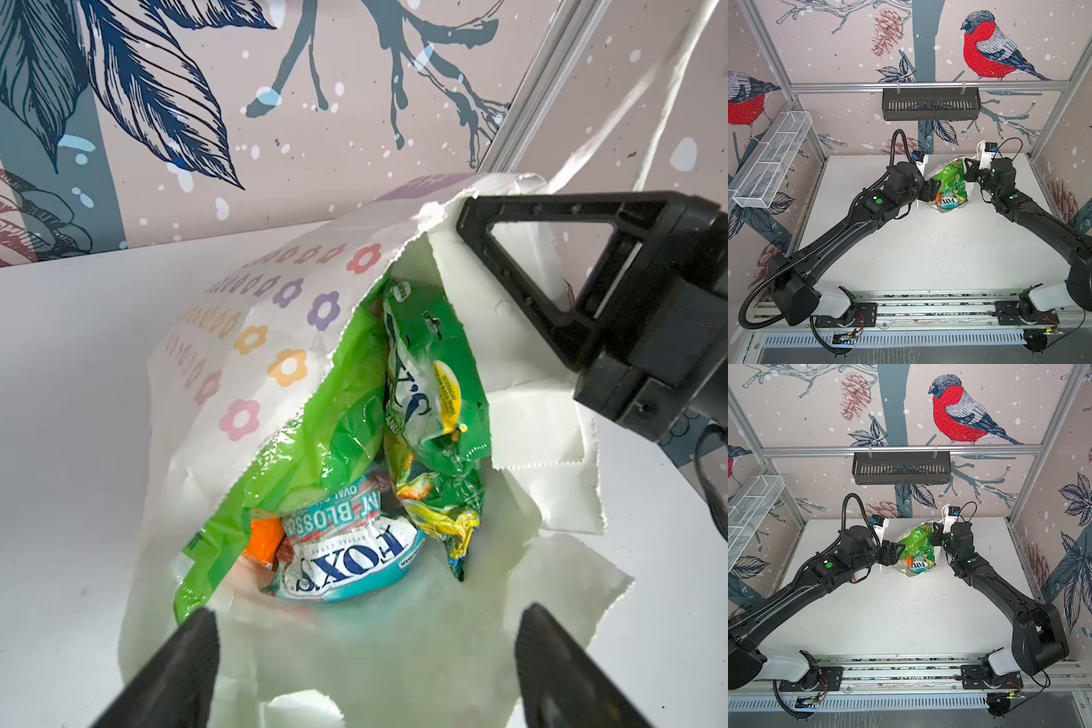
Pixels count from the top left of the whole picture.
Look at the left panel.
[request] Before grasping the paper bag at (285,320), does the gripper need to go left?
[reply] yes
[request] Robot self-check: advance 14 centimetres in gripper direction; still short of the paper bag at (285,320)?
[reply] no
